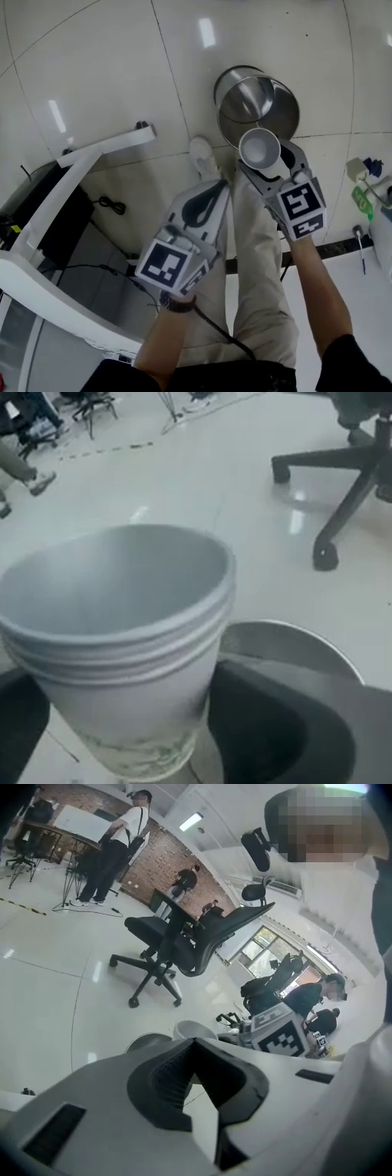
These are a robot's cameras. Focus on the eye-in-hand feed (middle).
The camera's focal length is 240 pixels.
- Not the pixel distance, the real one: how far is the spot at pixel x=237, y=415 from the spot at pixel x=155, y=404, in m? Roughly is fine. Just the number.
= 1.14
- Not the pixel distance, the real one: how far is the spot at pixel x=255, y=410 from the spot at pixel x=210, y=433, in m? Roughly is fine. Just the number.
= 0.35
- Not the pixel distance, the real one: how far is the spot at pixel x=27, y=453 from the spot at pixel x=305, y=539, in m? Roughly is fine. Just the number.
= 2.91
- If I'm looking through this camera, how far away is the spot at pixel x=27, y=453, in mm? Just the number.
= 2044
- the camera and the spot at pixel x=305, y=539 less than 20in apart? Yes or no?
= No
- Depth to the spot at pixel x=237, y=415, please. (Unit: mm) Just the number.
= 1254
